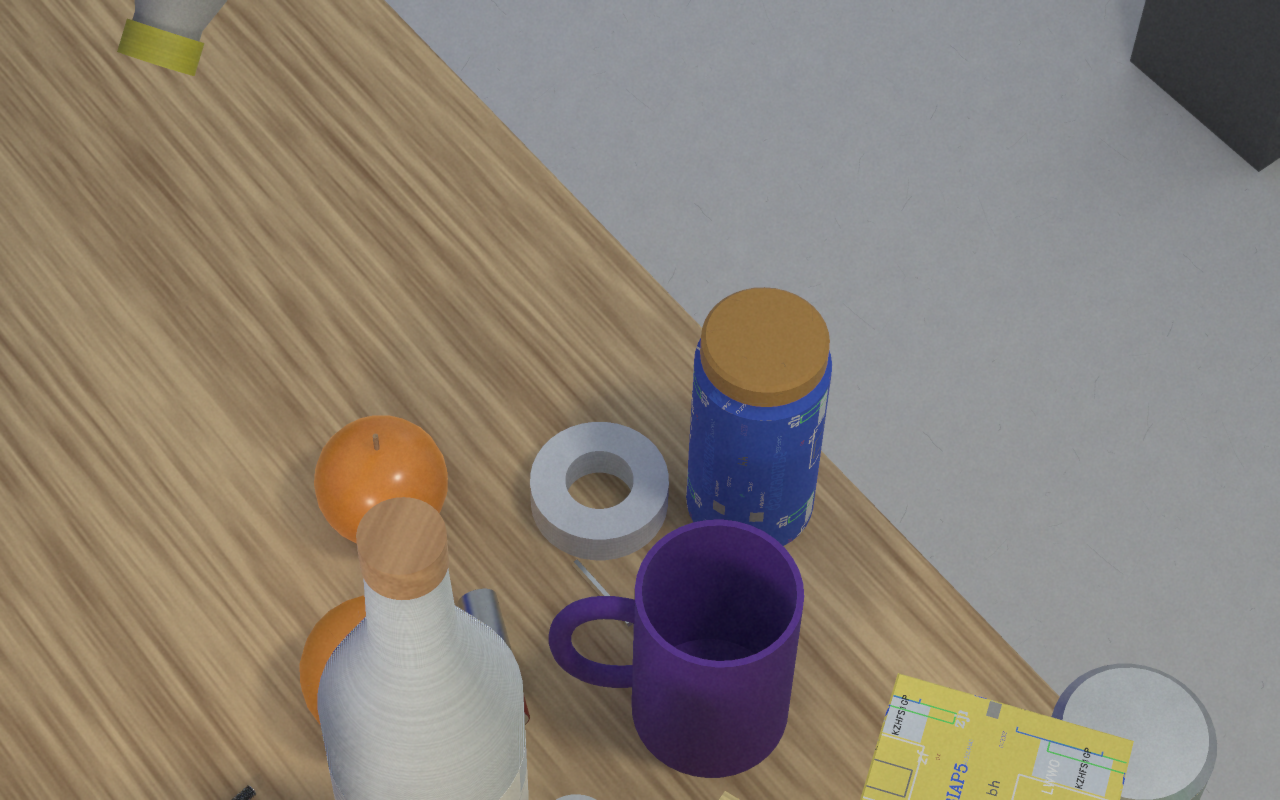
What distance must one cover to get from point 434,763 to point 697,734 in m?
0.205

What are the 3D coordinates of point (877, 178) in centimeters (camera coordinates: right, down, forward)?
(20.7, -19.3, 224.5)

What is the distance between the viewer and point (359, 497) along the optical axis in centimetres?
115.9

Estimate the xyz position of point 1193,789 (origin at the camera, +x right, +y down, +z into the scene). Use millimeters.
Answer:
(216, 152, 1007)

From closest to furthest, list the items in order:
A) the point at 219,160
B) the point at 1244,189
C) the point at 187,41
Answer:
the point at 187,41 < the point at 219,160 < the point at 1244,189

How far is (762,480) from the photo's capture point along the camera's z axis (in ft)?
3.747

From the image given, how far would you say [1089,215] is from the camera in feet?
7.304

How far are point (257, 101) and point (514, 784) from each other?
1.659ft

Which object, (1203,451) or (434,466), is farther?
(1203,451)

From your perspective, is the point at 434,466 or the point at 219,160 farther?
the point at 219,160

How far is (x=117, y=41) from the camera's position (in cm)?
137.2

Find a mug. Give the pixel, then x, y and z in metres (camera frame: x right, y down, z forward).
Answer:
(707, 616), at (0.030, 0.097, 1.154)

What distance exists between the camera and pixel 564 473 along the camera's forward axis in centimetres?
120.2

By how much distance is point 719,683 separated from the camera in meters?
1.063

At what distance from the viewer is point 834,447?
2089mm

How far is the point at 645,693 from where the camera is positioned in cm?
110.6

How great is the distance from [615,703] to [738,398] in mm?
159

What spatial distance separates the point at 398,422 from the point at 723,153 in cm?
111.9
